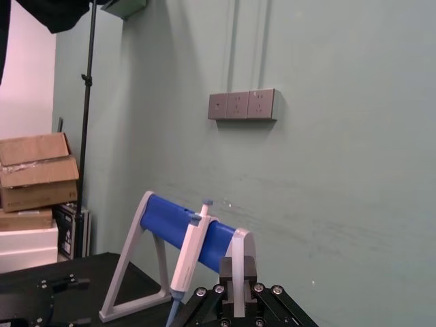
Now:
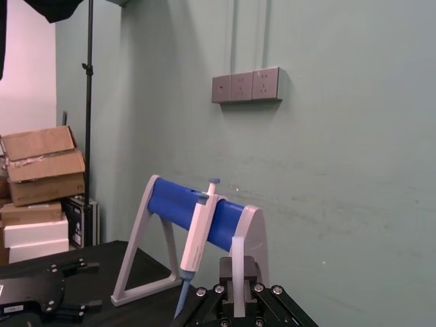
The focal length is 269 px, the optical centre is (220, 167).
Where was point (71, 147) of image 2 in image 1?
[66, 154]
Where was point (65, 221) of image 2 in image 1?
[55, 229]
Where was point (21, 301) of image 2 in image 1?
[9, 318]
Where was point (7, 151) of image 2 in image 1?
[1, 156]
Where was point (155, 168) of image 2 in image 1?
[149, 180]
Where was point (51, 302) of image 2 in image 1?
[39, 320]
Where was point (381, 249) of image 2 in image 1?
[368, 271]
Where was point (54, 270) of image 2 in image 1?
[43, 286]
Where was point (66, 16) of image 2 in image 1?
[68, 27]
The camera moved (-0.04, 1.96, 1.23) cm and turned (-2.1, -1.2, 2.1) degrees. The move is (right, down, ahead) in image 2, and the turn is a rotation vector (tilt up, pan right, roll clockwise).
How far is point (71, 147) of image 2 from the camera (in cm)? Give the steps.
In image 1: (66, 154)
Lens distortion: small
With the camera's turn undone = (66, 154) rotated by (2.1, 1.2, -2.1) degrees = (73, 150)
Parallax in y = 150 - 147 = 3 px, too small to triangulate
Estimated depth ~ 168.6 cm
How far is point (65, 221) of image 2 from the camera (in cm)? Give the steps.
In image 1: (55, 229)
Lens distortion: small
With the camera's turn undone = (55, 229) rotated by (2.1, 1.2, -2.1) degrees = (66, 224)
Parallax in y = 224 - 221 = 3 px, too small to triangulate
Estimated depth ~ 159.0 cm
